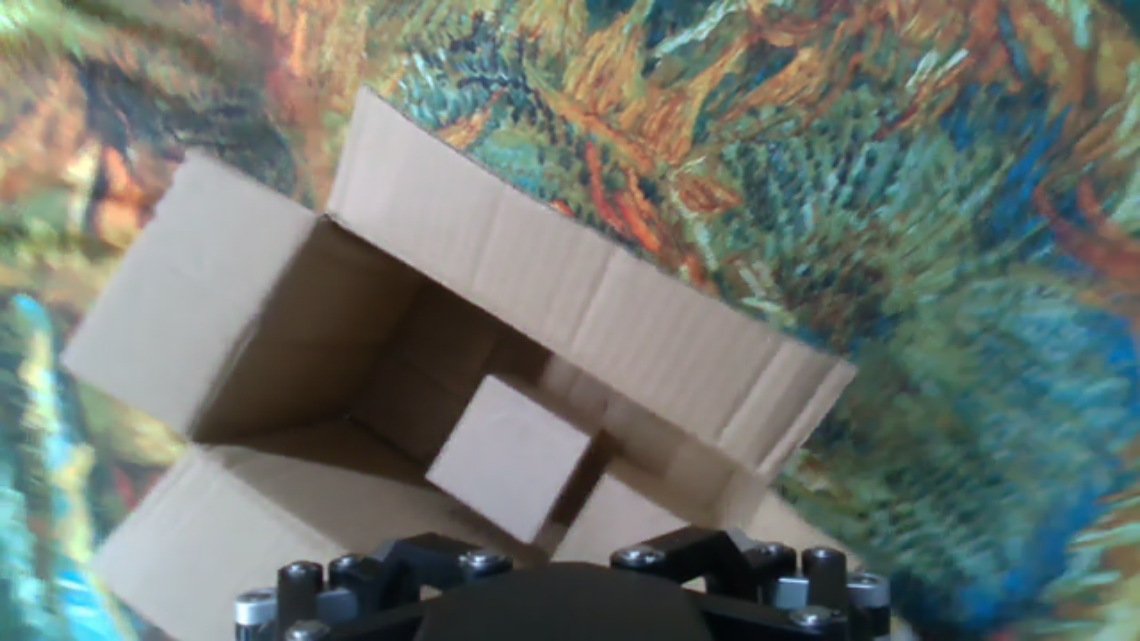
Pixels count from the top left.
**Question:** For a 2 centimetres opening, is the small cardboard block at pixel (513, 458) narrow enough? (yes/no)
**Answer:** no

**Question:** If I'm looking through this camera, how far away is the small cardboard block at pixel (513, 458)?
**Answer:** 15.0 inches

